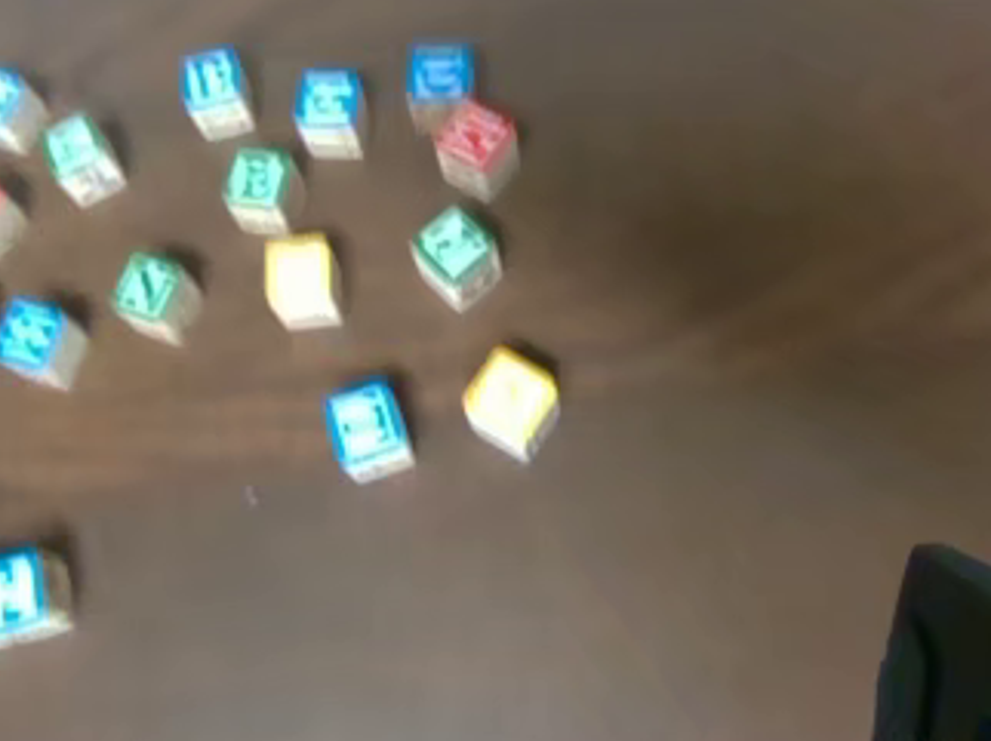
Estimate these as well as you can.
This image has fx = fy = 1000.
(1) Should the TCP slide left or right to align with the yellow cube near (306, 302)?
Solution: left
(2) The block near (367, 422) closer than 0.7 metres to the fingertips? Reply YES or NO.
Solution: YES
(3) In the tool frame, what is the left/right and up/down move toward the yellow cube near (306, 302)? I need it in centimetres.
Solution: 2.5 centimetres left; 12.8 centimetres down
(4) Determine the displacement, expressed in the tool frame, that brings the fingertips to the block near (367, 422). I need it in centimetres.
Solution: 0.4 centimetres right; 16.2 centimetres down; 30.6 centimetres forward
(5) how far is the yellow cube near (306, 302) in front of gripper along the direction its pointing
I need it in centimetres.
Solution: 35.7 centimetres
